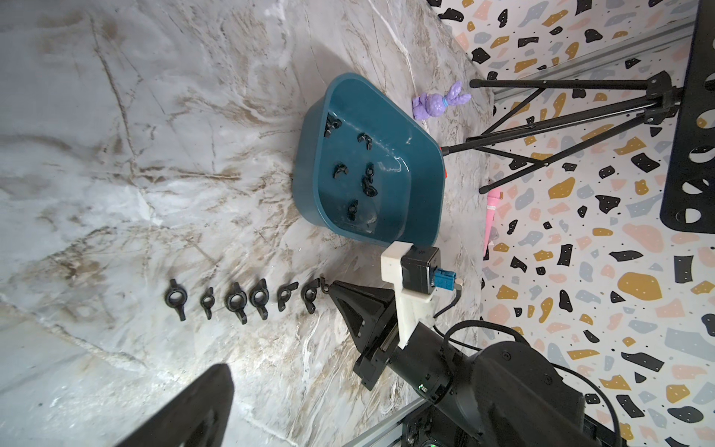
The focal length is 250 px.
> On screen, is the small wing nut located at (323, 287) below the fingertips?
No.
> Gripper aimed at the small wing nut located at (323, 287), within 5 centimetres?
No
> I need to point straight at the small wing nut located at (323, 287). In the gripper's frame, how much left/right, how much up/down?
The in-plane displacement from the gripper axis to the small wing nut located at (323, 287) amounts to 3.8 centimetres to the left and 11.7 centimetres down.
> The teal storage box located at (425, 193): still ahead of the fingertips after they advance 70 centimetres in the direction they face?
No
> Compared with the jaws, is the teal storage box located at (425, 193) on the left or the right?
Looks like right.
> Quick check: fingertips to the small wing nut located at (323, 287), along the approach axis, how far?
The small wing nut located at (323, 287): 19.6 centimetres.
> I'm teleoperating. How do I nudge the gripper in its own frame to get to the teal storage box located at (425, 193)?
It's 11.9 centimetres to the right, 4.5 centimetres down and 33.4 centimetres forward in the gripper's frame.
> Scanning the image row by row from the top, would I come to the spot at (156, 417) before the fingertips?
No.
